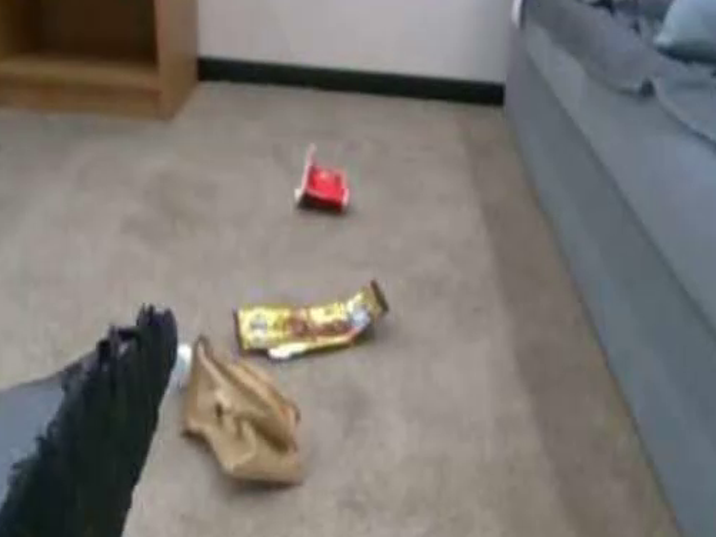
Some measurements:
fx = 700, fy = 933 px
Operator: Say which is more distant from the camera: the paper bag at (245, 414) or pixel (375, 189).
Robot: Probably pixel (375, 189).
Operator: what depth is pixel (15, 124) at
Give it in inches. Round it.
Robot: 60 in.
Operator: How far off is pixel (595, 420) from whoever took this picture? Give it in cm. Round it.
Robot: About 83 cm from the camera.
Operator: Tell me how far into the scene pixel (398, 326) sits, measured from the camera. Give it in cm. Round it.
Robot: Pixel (398, 326) sits about 98 cm away.
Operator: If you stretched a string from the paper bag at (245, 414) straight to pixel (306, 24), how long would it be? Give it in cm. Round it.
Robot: About 129 cm apart.
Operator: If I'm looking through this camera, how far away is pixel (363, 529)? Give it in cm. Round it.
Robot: 67 cm from the camera.
